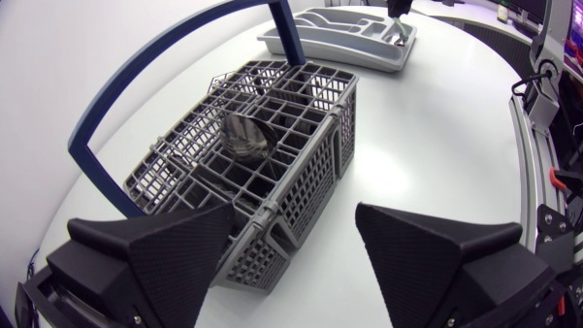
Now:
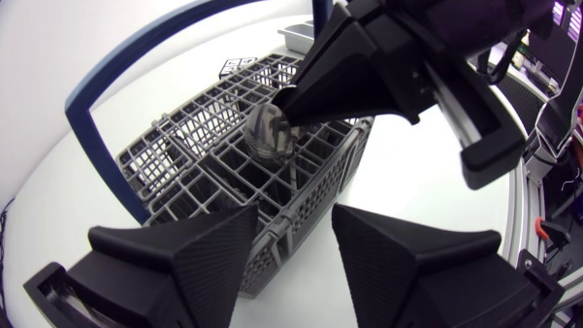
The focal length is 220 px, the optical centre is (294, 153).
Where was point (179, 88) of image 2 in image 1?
[175, 113]
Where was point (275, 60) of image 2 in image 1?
[252, 67]
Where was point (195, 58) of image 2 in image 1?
[185, 82]
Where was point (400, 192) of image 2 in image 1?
[402, 170]
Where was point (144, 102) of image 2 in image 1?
[144, 133]
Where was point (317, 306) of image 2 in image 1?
[336, 296]
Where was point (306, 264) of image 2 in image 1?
[319, 257]
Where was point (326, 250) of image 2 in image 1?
[337, 241]
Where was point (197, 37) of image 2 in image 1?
[183, 61]
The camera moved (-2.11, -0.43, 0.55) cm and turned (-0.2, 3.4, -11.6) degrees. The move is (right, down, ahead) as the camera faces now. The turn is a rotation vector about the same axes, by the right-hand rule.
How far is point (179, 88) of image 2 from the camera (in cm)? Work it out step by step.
Same point in image 1: (175, 113)
Lens distortion: too large to triangulate
Depth by eye: about 42.8 cm
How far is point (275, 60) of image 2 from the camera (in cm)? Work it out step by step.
Same point in image 1: (252, 67)
Lens distortion: too large to triangulate
Depth by eye: about 24.0 cm
